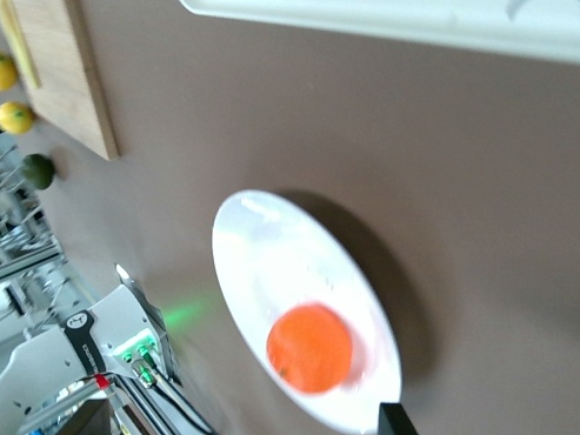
Which horizontal and vertical shift centers the end effector on the plate at (279, 261)? A rough figure will do. Answer in a sentence.

Pointing the fingers straight at the plate at (279, 261) calls for a shift of 0.01 m to the right and 0.02 m up.

how far away is the orange at (311, 349) from the camera in this shot
A rough figure will do. Answer in a sentence.

In this image, the depth of the orange at (311, 349) is roughly 0.36 m.

On which side, left or right, of the fingers is the orange at (311, 349)? Answer in a sentence.

Compared with the jaws, the orange at (311, 349) is off to the right.

would 0.5 m of forward travel leave the gripper short of the plate at (279, 261)

no

